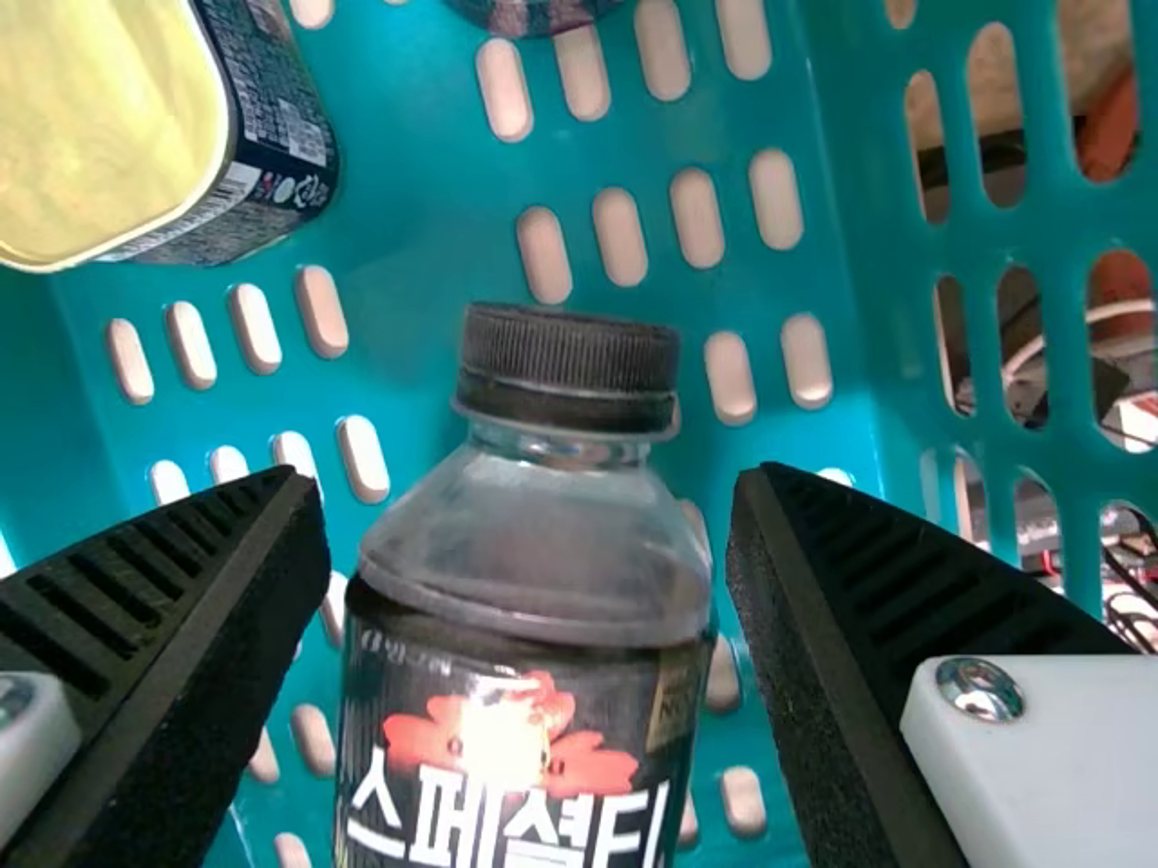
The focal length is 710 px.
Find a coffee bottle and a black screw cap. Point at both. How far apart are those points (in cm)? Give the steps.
Coffee bottle: pixel (525, 706), depth: about 10.6 cm
Black screw cap: pixel (570, 373), depth: about 11.4 cm
Gap across the image: about 5.1 cm
Depth gap = 11.4 - 10.6 = 0.8 cm
Straight-line distance = sqrt(gap across the image^2 + depth gap^2) = sqrt(5.1^2 + 0.8^2) = 5.2 cm
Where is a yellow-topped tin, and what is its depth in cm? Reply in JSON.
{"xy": [109, 129], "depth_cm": 11.7}
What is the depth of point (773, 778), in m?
0.184
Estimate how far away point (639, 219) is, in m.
0.161
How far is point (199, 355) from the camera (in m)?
0.175
